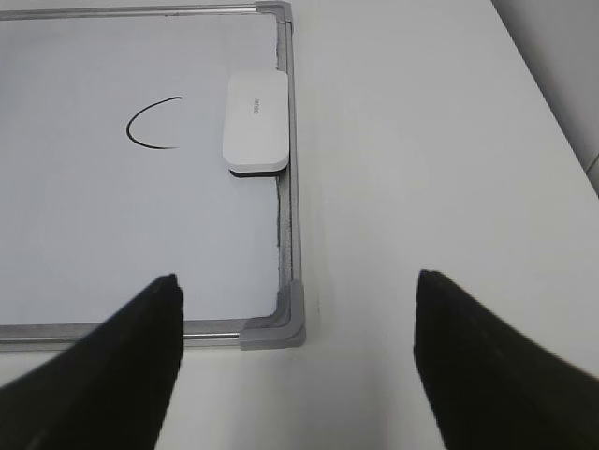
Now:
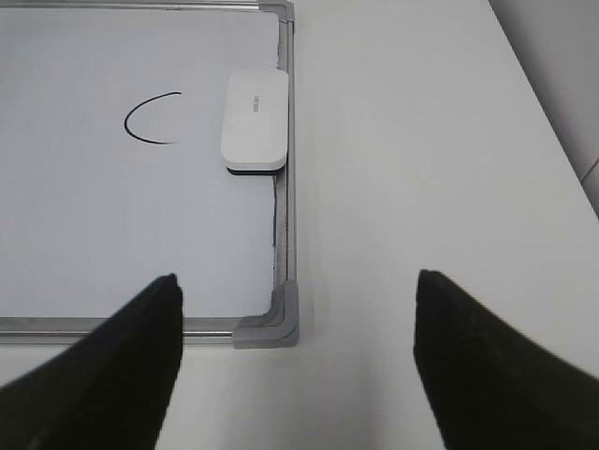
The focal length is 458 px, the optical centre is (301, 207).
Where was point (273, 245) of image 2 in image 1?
[278, 245]
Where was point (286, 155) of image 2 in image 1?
[288, 155]
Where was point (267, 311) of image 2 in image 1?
[273, 312]
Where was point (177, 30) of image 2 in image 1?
[176, 35]
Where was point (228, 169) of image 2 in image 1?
[231, 171]
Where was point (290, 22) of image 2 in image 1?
[288, 23]
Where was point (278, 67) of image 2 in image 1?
[277, 68]
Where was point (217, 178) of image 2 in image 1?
[220, 181]
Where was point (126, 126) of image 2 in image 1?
[129, 132]
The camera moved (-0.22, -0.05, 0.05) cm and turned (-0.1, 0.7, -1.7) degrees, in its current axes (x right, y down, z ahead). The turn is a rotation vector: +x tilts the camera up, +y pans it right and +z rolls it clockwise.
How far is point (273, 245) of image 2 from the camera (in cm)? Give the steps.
Match in image 1: (278, 245)
Lens distortion: small
With the camera's turn undone = (278, 245) rotated by (0.1, -0.7, 1.7) degrees = (271, 243)
Parallax in x = 271 - 273 = -2 px, too small to triangulate
Estimated depth ≈ 37.9 cm
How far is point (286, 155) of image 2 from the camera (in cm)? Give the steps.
Match in image 1: (288, 155)
Lens distortion: small
With the camera's turn undone = (288, 155) rotated by (0.1, -0.7, 1.7) degrees = (284, 154)
Parallax in x = 284 - 286 = -2 px, too small to triangulate
Estimated depth ≈ 43.0 cm
